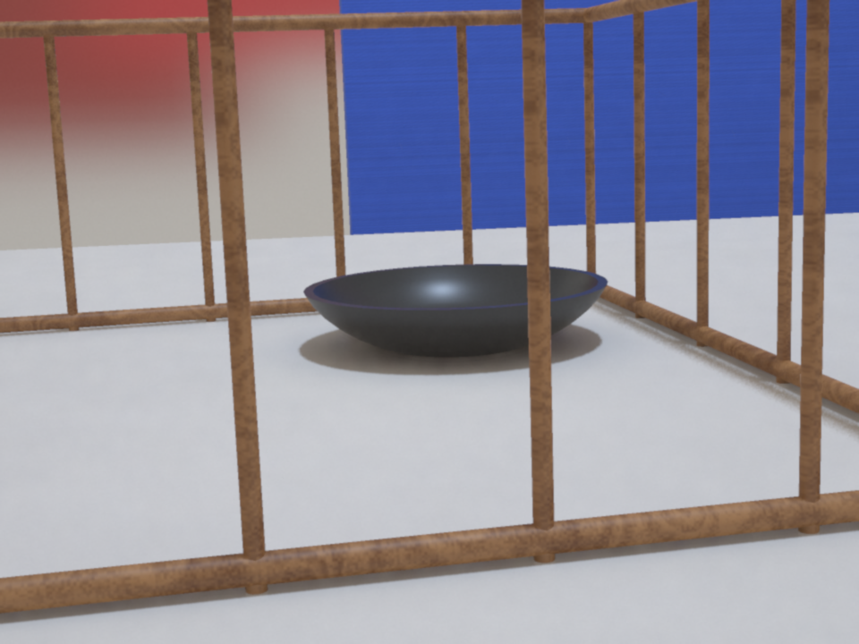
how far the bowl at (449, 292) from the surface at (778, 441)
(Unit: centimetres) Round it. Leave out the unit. 18
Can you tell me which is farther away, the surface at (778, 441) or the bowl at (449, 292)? bowl at (449, 292)
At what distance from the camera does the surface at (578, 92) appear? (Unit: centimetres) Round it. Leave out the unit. 130
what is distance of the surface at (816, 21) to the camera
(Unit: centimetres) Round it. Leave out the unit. 20
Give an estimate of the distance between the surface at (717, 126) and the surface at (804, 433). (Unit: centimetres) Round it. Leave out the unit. 115
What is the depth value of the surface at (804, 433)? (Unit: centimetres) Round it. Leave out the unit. 22
